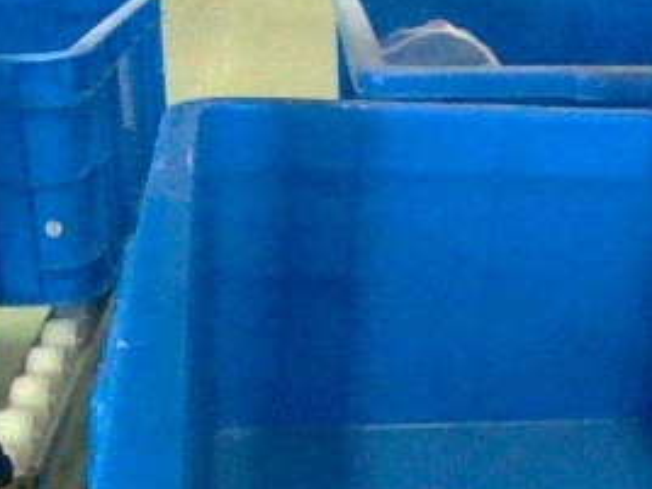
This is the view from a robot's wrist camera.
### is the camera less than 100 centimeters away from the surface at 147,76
yes

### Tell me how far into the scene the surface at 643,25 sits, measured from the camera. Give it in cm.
97.5 centimeters.

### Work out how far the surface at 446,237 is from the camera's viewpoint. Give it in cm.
Around 44.0 centimeters.

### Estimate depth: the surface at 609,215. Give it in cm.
The depth is 44.6 centimeters.

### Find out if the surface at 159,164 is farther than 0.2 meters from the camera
yes

